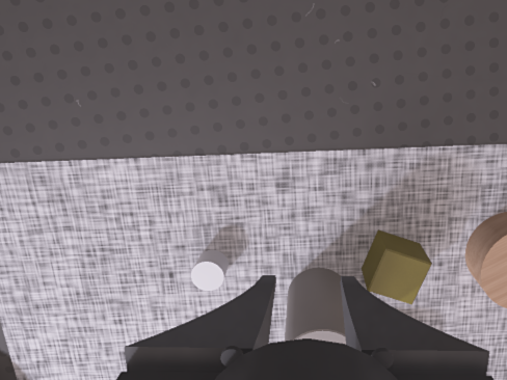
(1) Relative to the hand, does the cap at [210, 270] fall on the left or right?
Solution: Left.
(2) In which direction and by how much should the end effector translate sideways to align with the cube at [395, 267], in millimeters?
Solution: Right 50 millimeters.
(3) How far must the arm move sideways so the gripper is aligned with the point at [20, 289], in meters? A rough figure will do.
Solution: Left 0.19 meters.
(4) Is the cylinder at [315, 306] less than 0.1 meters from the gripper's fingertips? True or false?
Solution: True.
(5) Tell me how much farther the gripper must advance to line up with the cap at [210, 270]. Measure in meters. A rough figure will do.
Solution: Approx. 0.08 meters.
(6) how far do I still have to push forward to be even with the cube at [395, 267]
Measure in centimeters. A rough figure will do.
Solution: Approx. 7 centimeters.
